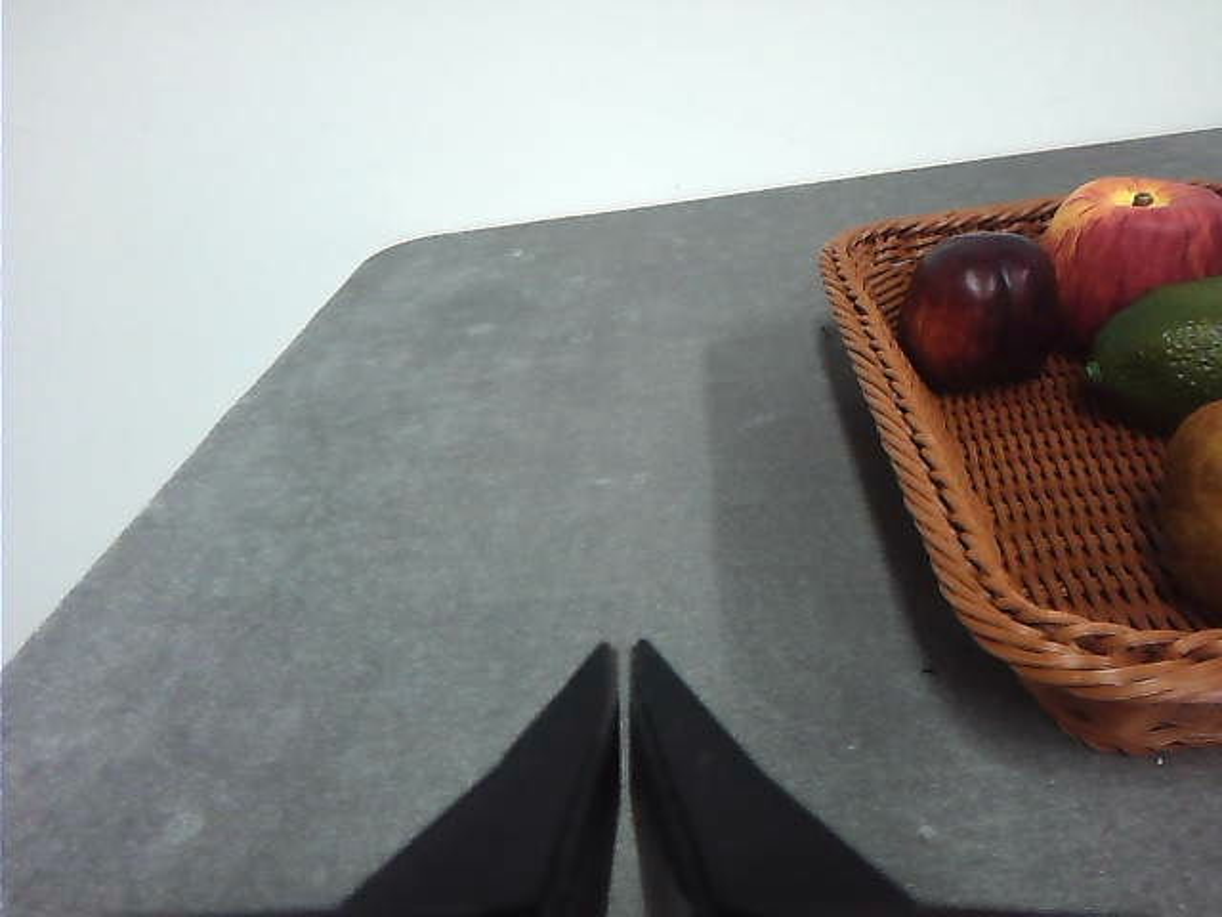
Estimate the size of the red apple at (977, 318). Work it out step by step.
True span ≈ 6.2 cm
Edges: (969, 233), (984, 383)
Span in pixels = √((984 − 969)² + (383 − 233)²) = 151 px
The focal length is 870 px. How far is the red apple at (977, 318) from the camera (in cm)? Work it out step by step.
Distance = focal length × true span / span in pixels = 870 × 6.2 / 151 = 35.7 cm
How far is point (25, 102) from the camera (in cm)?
69.7
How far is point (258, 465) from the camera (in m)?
0.443
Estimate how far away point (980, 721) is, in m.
0.247
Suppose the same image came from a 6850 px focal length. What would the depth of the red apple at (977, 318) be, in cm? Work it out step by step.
Distance = focal length × true span / span in pixels = 6850 × 6.2 / 151 = 281.3 cm
